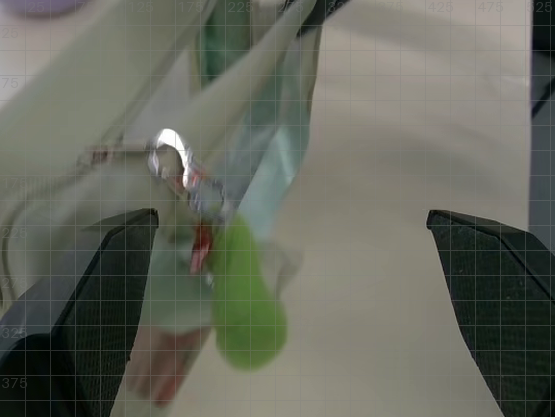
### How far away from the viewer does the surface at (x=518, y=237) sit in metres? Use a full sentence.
From where the picture was taken, the surface at (x=518, y=237) is about 0.078 meters away.

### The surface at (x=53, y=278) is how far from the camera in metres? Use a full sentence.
As far as I can tell, the surface at (x=53, y=278) is 0.065 meters from the camera.

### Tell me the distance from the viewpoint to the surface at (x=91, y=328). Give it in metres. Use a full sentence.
The surface at (x=91, y=328) has a depth from the camera of 0.065 meters.

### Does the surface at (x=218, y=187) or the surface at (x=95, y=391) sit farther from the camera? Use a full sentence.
Of the surface at (x=218, y=187) and the surface at (x=95, y=391), the more remote from the camera is the surface at (x=218, y=187).

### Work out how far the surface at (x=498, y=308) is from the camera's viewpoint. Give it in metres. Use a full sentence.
The camera sees the surface at (x=498, y=308) at a depth of 0.077 meters.

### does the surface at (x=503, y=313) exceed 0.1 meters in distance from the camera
No.

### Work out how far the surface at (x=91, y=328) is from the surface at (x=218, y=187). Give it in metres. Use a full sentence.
Between the surface at (x=91, y=328) and the surface at (x=218, y=187), the distance is 0.059 meters.

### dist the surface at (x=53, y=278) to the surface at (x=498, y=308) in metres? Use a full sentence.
The distance separating the surface at (x=53, y=278) and the surface at (x=498, y=308) is roughly 0.079 meters.

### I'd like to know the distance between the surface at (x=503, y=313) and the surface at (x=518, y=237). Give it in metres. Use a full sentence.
Measured in 3D, the distance from the surface at (x=503, y=313) to the surface at (x=518, y=237) is 0.014 meters.

